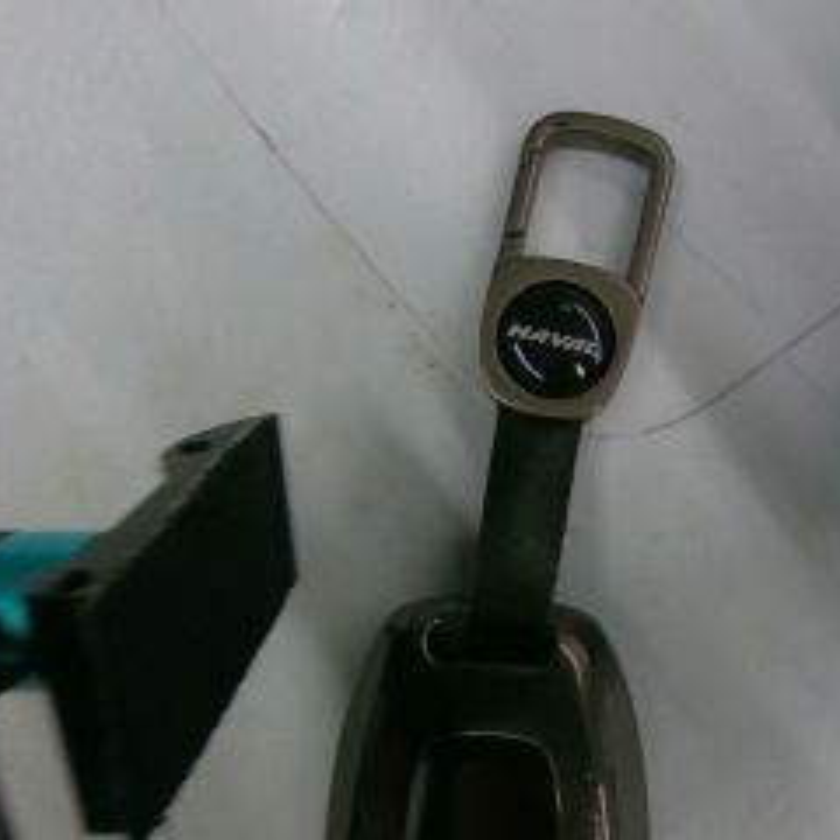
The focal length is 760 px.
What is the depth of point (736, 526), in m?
0.107
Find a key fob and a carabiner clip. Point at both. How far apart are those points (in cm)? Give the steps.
Key fob: at (491, 736), depth: about 9.2 cm
Carabiner clip: at (586, 194), depth: about 10.9 cm
Offset across the image: about 7.2 cm
Depth offset = 10.9 - 9.2 = 1.7 cm
Total distance = sqrt(offset across the image^2 + depth offset^2) = sqrt(7.2^2 + 1.7^2) = 7.4 cm
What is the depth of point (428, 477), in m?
0.108
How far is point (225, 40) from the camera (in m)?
0.112
